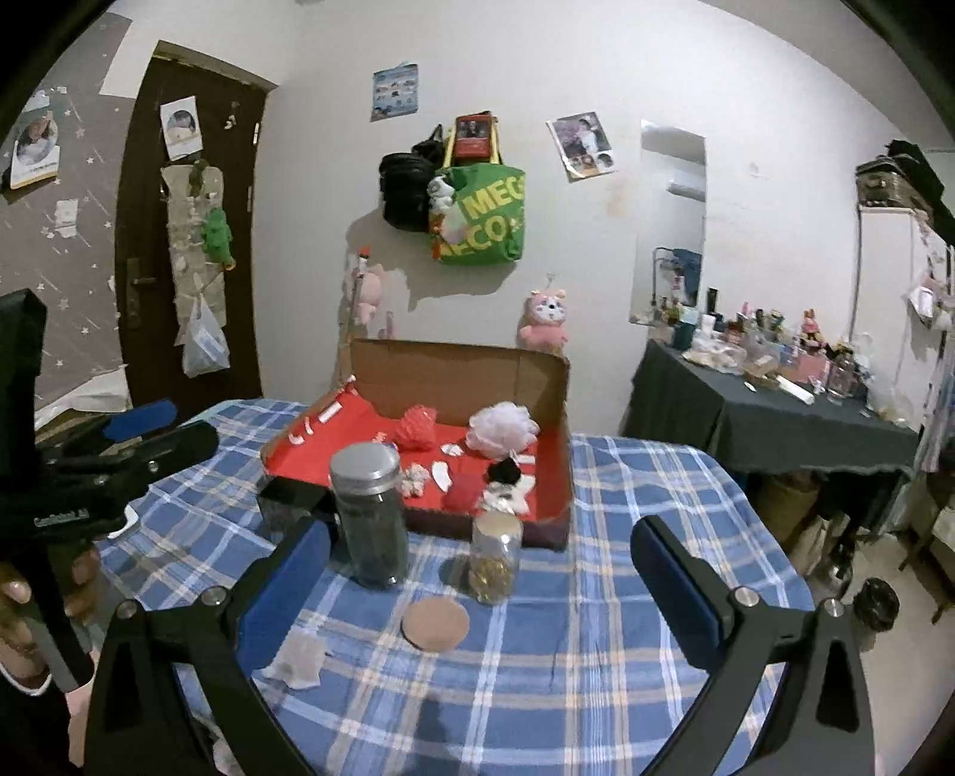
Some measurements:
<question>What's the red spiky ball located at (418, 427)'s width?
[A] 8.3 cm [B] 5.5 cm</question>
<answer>B</answer>
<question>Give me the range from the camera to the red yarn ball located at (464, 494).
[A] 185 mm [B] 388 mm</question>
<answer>B</answer>
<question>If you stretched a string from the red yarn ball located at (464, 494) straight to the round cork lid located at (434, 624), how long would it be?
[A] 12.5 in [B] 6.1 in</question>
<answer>B</answer>
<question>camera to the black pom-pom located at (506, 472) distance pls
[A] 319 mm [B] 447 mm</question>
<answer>B</answer>
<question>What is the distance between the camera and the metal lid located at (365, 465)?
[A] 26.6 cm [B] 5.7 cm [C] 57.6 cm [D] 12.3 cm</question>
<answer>A</answer>
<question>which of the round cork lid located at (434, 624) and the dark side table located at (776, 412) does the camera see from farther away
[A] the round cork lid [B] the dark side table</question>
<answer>B</answer>
